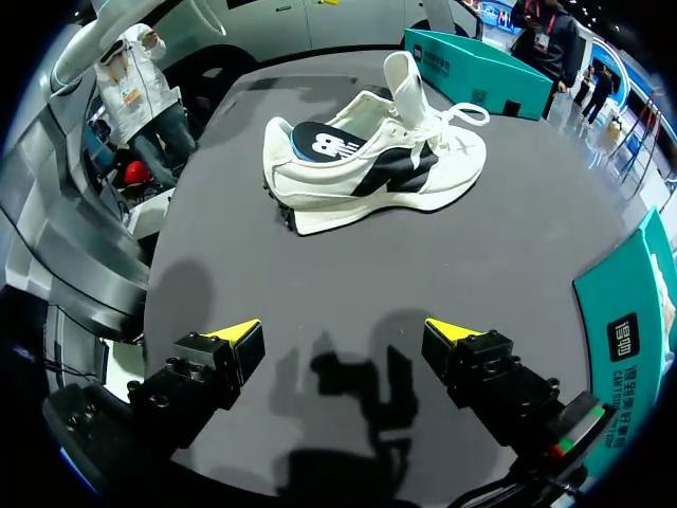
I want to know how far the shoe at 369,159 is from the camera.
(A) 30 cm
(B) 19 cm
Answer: B
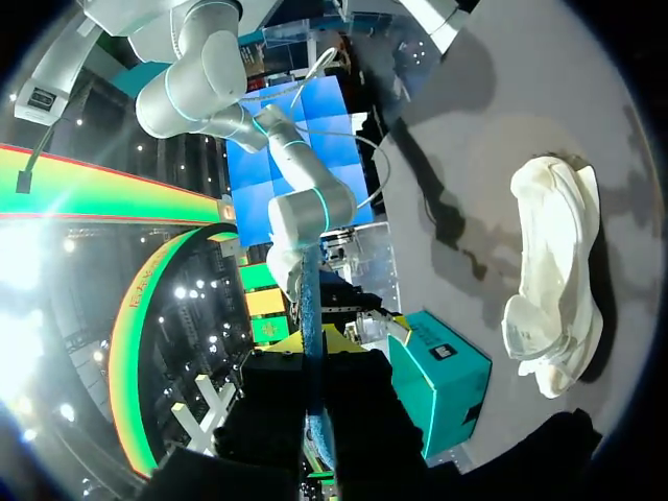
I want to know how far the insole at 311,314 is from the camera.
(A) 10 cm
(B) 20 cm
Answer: A
